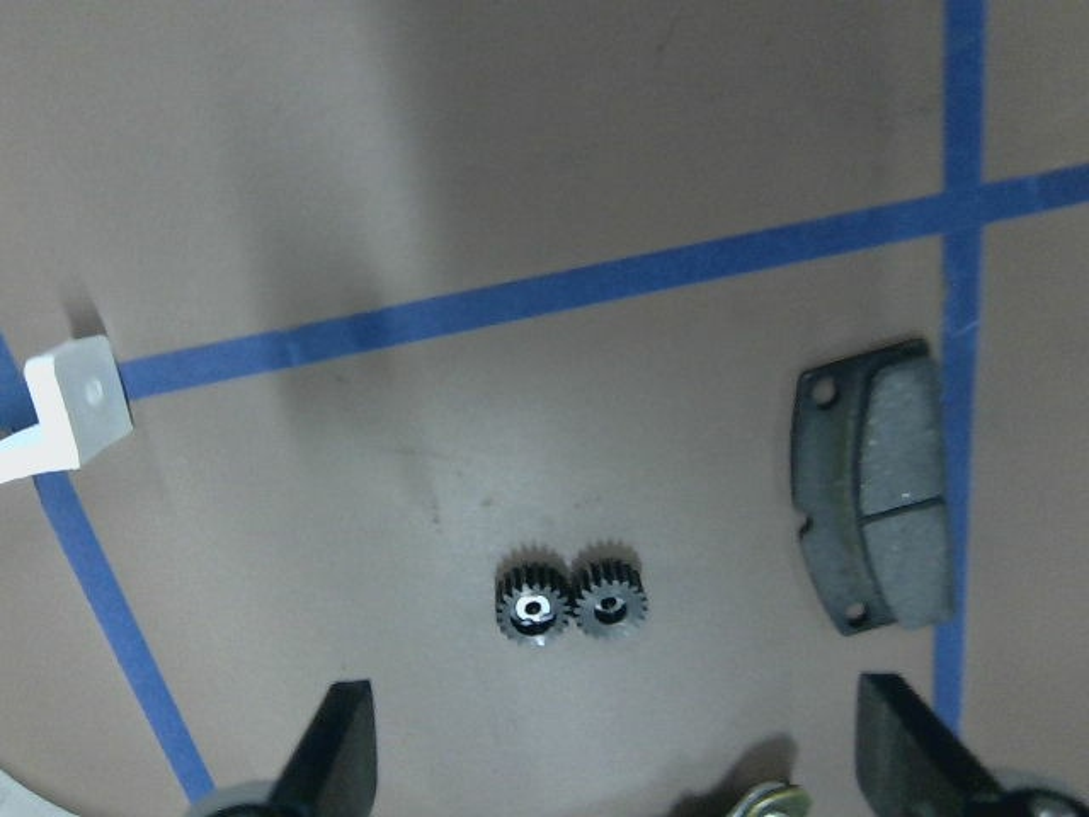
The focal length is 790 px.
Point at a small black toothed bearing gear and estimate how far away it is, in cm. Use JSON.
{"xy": [531, 591], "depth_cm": 22.1}
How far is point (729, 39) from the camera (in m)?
0.179
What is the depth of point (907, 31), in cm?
18.1
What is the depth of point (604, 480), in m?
0.220
